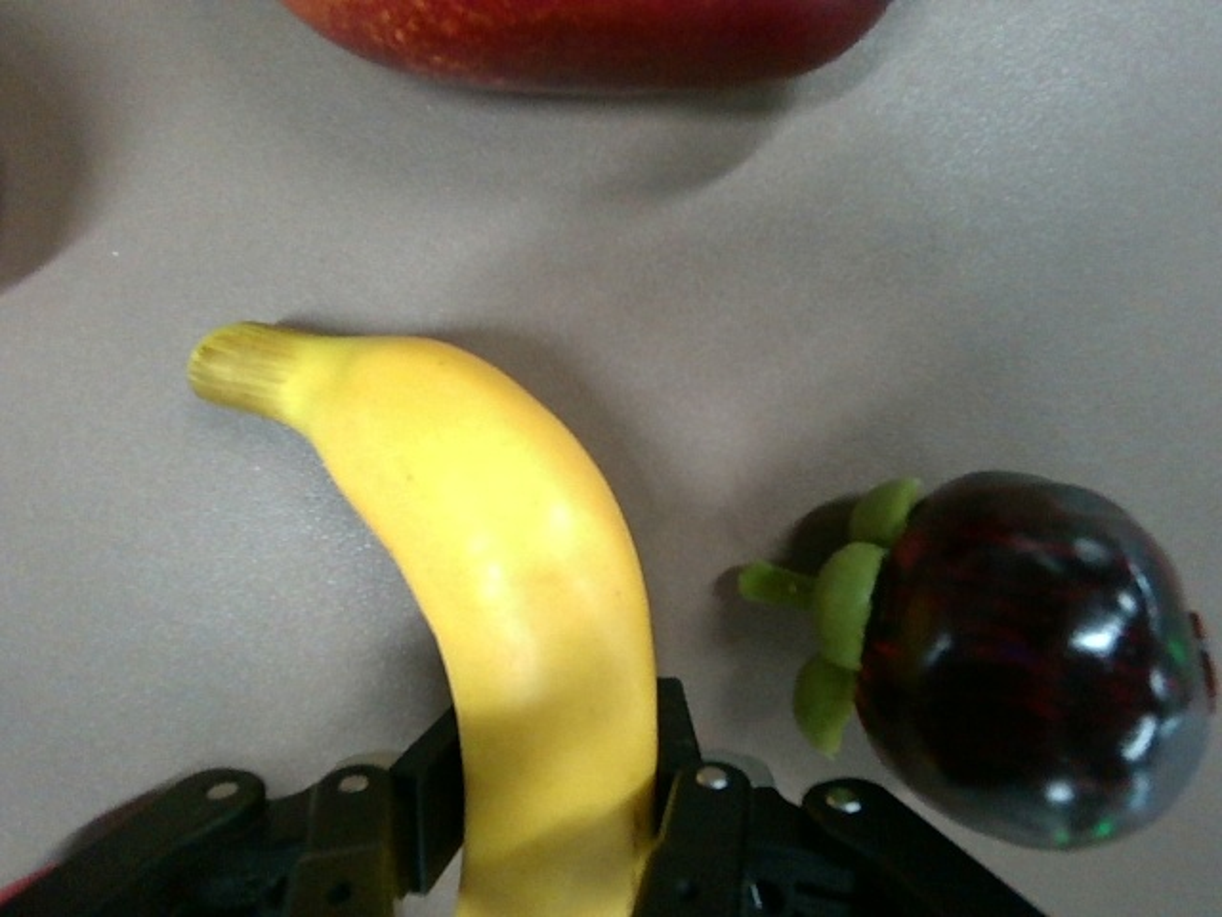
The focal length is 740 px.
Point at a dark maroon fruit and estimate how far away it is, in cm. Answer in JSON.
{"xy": [1037, 679], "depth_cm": 10.8}
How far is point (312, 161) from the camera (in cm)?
15.2
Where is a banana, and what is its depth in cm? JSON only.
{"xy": [499, 520], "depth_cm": 11.6}
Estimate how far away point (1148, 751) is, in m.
0.107
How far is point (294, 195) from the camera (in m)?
0.153
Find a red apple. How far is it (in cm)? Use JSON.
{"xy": [527, 46], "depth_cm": 11.6}
